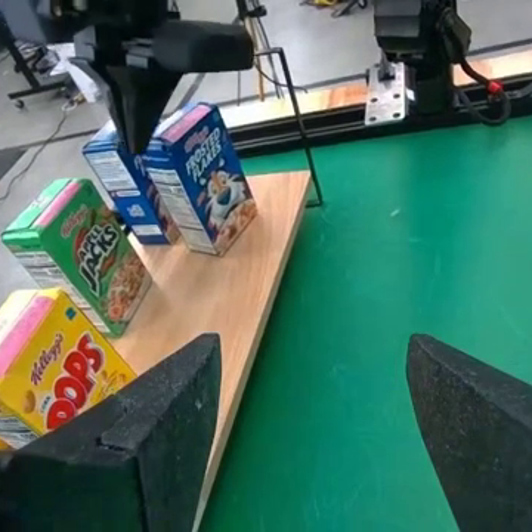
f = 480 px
If this photo were printed on thin paper and viewed from the back against a light, which side would the green box seen at (65, 237) be on, left or right? Format: JSON
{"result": "right"}
Should the operator aim the camera further right or left to frame the yellow cereal box seen at (42, 368) in the middle? Format: JSON
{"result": "left"}
